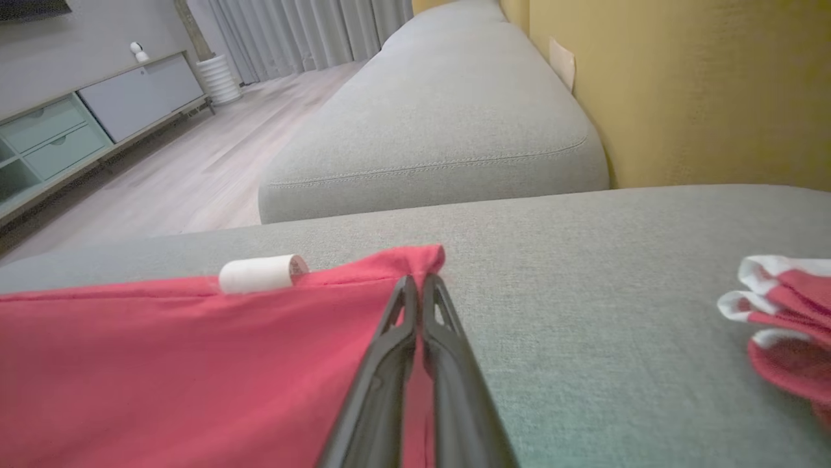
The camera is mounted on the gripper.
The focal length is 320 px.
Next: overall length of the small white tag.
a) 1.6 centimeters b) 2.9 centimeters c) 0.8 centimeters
b)
